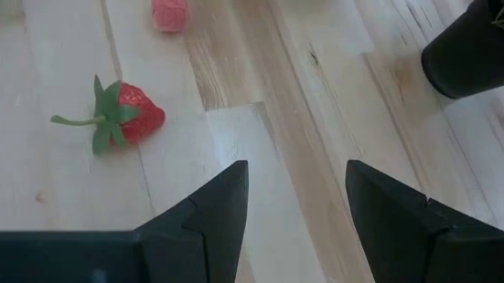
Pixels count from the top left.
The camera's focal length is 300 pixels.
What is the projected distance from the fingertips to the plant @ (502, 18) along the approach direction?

It's 13.3 centimeters.

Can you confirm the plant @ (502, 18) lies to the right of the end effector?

yes

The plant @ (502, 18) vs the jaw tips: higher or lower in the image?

In the image, the plant @ (502, 18) appears higher than the jaw tips.

